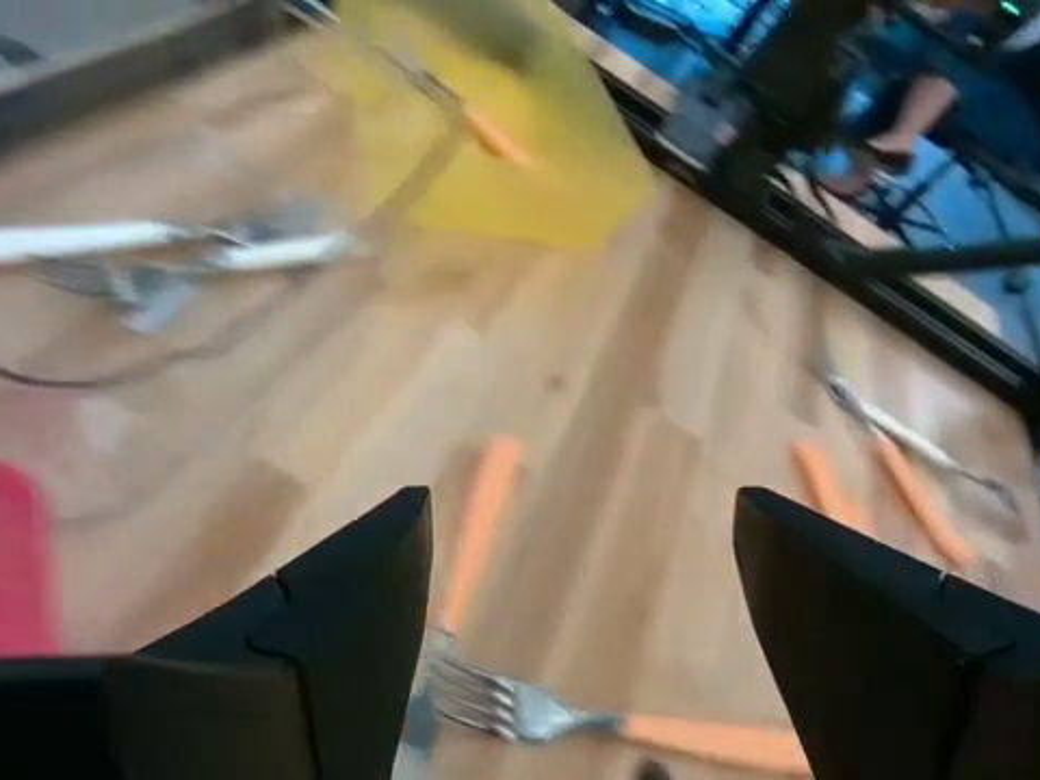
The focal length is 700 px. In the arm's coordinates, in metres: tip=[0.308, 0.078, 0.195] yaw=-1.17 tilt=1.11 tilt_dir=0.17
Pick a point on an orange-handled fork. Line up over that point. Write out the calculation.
Orange-handled fork: pixel (681, 737)
Where the gripper would land: below the image
Offset right in the image ~ 0.158 m
Offset up in the image ~ 0.032 m
Image right, in the arm's axes = (cos(yaw), sin(yaw)) = (cos(-1.17), sin(-1.17)) = (0.390, -0.921)
Image up, in the arm's axes = (-sin(yaw), cos(yaw)) = (0.921, 0.390)
Move = offset right * image right + offset up * image up = 0.158 * (0.390, -0.921) + 0.032 * (0.921, 0.390) = (0.091, -0.133) m
Goal = tip + move = (0.308, 0.078) + (0.091, -0.133) = (0.399, -0.055) m
Length of the move = sqrt(0.091**2 + (-0.133)**2) = 0.161 m
Lined up to begin with (within 0.02 m)? 0.161 >= 0.02, so no
